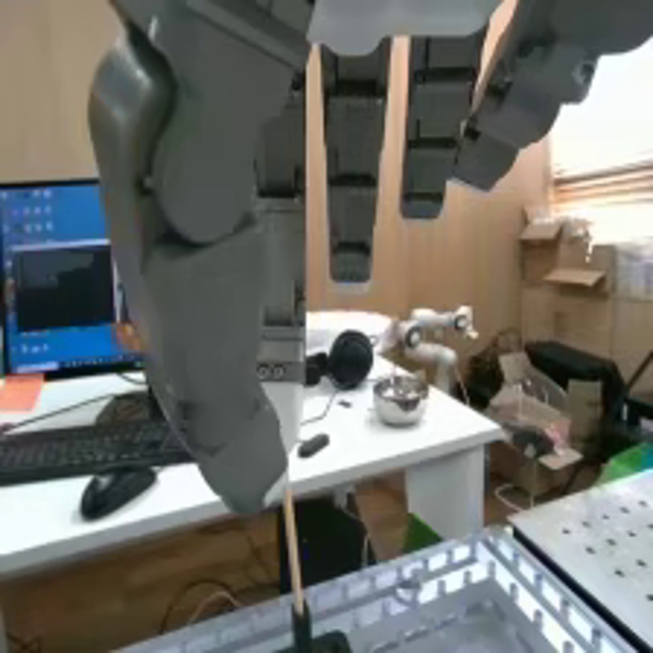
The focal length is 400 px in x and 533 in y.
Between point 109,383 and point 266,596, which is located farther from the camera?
point 266,596

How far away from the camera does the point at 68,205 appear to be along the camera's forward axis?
861 mm

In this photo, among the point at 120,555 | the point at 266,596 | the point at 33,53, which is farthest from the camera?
the point at 33,53

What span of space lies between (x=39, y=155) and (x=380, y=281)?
210.2 centimetres

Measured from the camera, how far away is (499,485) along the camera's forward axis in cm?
201.0

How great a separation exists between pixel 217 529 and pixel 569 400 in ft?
5.985

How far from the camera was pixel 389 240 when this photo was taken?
269.0 centimetres

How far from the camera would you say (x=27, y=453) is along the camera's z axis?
28.21 inches

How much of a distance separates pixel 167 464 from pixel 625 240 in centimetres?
289.9

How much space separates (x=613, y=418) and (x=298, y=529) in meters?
1.732

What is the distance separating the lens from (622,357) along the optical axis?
2544 millimetres

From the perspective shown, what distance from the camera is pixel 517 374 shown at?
98.35 inches

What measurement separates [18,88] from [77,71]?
0.995 ft

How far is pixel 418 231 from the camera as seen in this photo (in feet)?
9.081

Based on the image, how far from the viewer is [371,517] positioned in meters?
1.874

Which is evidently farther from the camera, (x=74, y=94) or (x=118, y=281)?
(x=74, y=94)

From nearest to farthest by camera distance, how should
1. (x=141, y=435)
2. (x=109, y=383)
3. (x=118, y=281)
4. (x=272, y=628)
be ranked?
(x=272, y=628) → (x=141, y=435) → (x=118, y=281) → (x=109, y=383)

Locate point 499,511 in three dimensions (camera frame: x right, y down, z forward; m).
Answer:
(0.778, 0.647, 1.827)

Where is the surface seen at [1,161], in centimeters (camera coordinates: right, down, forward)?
(-183.4, -68.5, 220.8)

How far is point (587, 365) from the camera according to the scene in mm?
2030

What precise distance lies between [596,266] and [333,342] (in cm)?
244.8

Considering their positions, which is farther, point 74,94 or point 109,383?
point 74,94

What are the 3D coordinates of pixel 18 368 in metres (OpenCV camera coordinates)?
(-0.664, 0.070, 0.843)
